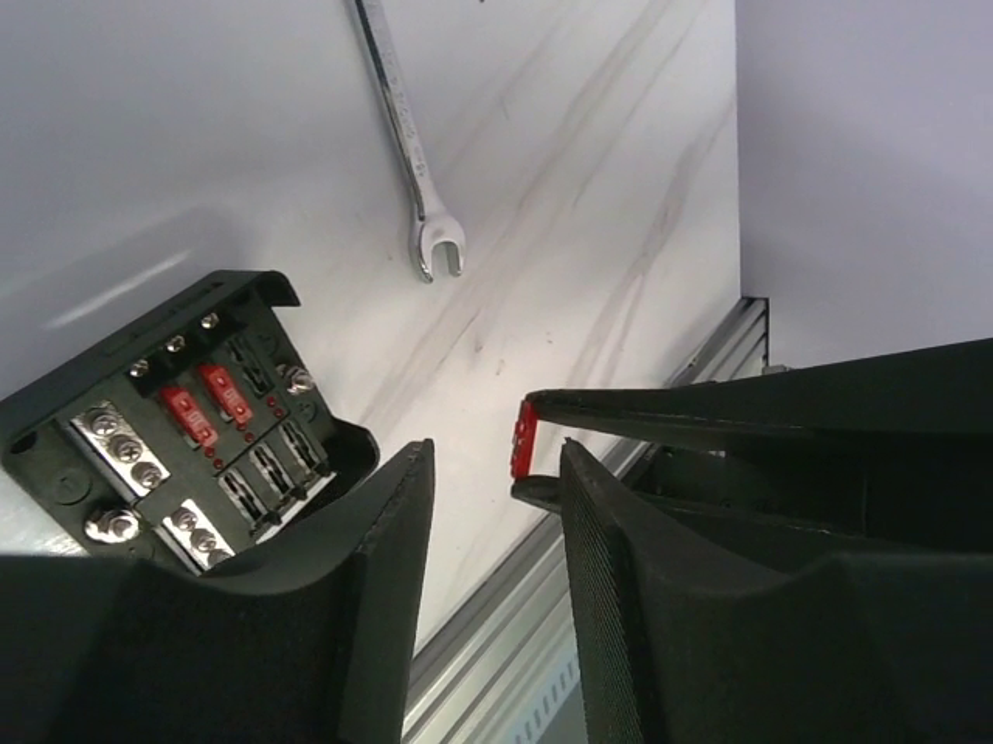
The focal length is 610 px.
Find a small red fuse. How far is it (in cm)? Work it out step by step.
Pixel: (219, 380)
Endpoints: (207, 364), (246, 422)
Span in pixels = sqrt((246 - 207)**2 + (422 - 364)**2) = 70 px
True span ~ 2.1 cm
Distance = focal length * true span / span in pixels = 610 * 2.1 / 70 = 18.3 cm
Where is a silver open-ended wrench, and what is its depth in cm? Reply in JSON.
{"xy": [436, 228], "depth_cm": 27.5}
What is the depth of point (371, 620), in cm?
8.2
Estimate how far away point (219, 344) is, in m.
0.18
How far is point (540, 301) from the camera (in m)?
0.36
